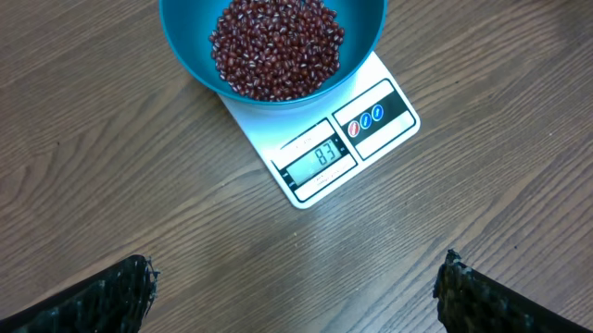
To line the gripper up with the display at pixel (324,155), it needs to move 2.6 cm right.
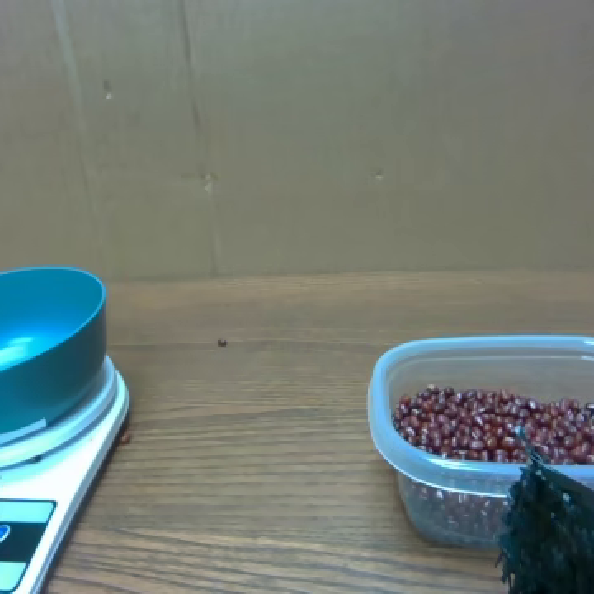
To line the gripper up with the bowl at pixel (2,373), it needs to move 14.6 cm left.
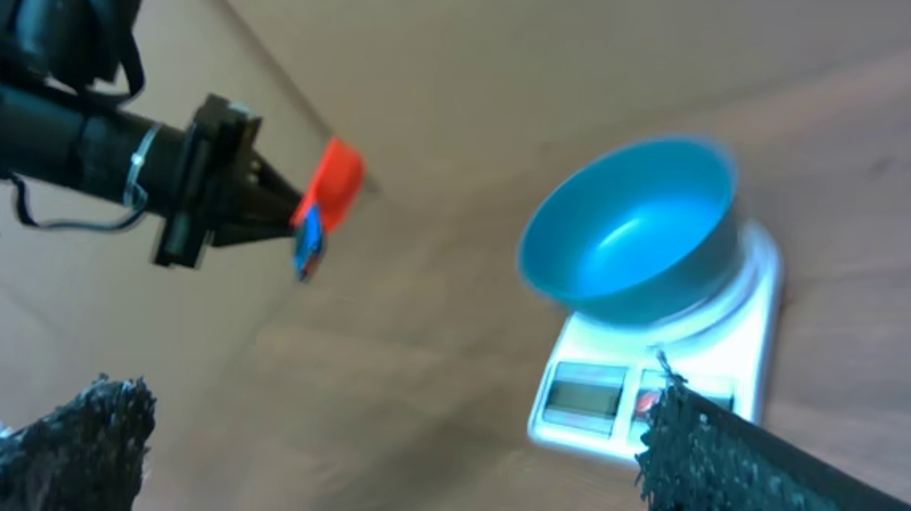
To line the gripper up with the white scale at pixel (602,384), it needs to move 14.6 cm right.
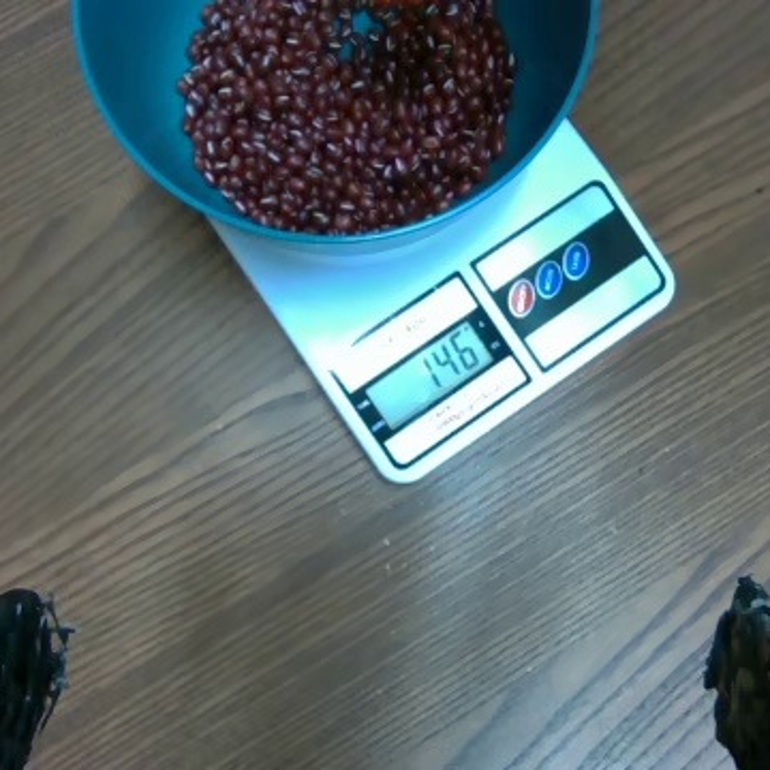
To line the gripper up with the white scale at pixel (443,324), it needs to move 2.2 cm right.
